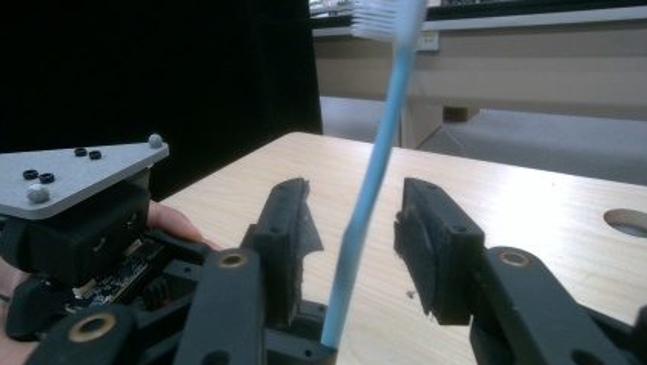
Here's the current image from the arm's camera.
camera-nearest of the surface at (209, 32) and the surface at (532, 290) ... the surface at (532, 290)
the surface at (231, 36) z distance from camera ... 1.34m
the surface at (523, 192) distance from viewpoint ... 0.41m
